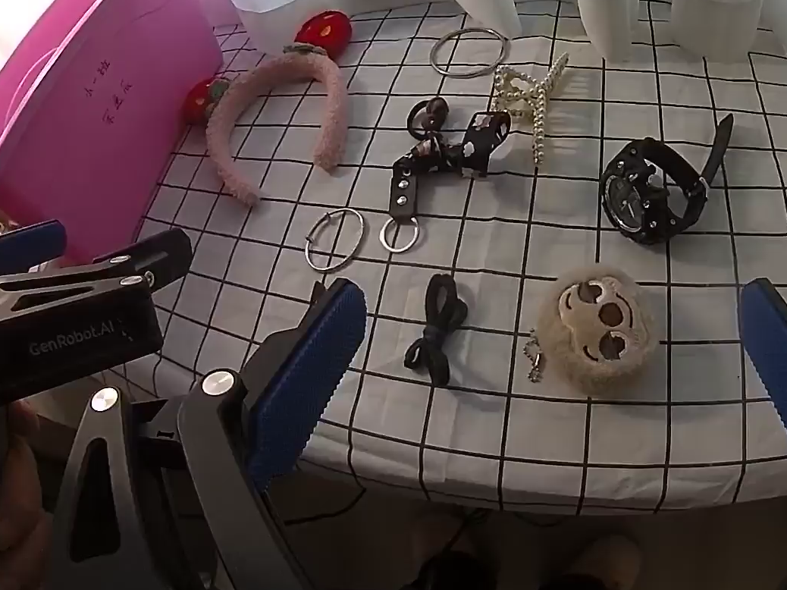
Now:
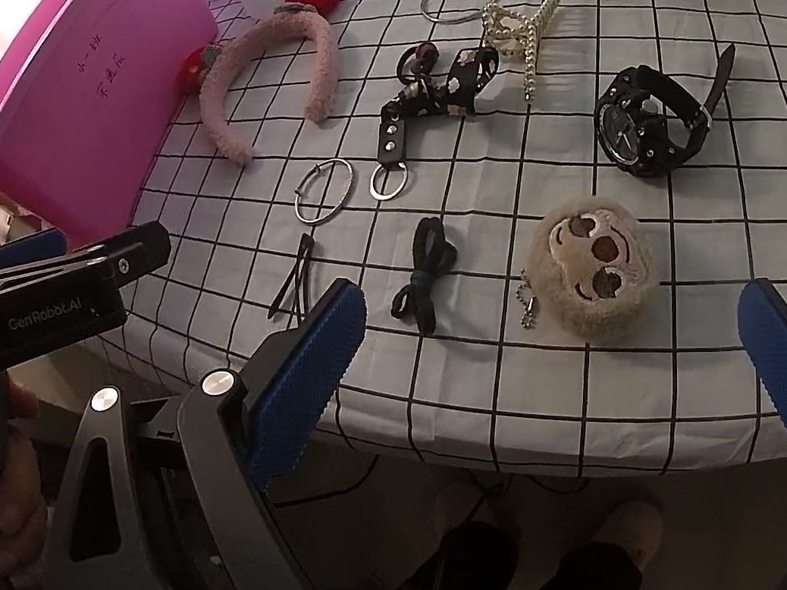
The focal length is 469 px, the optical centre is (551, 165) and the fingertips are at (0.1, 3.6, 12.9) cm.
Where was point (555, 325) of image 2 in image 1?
[560, 380]
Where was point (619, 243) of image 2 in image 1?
[623, 309]
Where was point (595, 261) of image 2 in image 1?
[602, 326]
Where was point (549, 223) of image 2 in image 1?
[559, 288]
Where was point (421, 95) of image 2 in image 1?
[434, 153]
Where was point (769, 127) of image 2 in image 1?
[762, 196]
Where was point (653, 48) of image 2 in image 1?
[655, 115]
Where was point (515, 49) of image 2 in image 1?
[524, 110]
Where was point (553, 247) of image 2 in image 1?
[562, 311]
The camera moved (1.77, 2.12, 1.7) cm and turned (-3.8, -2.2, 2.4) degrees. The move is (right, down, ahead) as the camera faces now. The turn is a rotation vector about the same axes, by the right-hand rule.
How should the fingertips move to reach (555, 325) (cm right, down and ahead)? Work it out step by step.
Match in image 1: (560, 380)
Lens distortion: noticeable, but triangulation still works here
With the camera's turn undone = (560, 380) rotated by (3.8, 2.2, -2.4) degrees = (586, 343)
Parallax in x = 586 - 555 = 31 px
Pixels from centre = 586 - 551 = 35 px
Depth = (focal length * move right - pixels from centre * move ahead) / parallax = (469 * 1.77 - 35 * 1.7) / 31 = (830.13 - 59.5) / 31 = 770.63 / 31 = 24.9 cm
Right of the camera: about 0.2 cm
Down from the camera: about 8.9 cm
Offset = (right, down, depth) - fingertips = (0.2, 8.9, 24.9) - (0.1, 3.6, 12.9) = (0.1, 5.3, 12.0) cm
Would closing now pinch that exact spot? no
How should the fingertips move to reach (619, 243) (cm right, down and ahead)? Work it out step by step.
Match in image 1: (623, 309)
Lens distortion: too large to triangulate
Estimated depth: about 22.9 cm
Right of the camera = (x - centre x) * depth / focal length = (619 - 551) * 22.9 / 469 = 3.3 cm
Down from the camera = (y - centre y) * depth / focal length = (243 - 165) * 22.9 / 469 = 3.8 cm
Offset = (right, down, depth) - fingertips = (3.3, 3.8, 22.9) - (0.1, 3.6, 12.9) = (3.2, 0.2, 10.0) cm
Would closing now pinch that exact spot? no
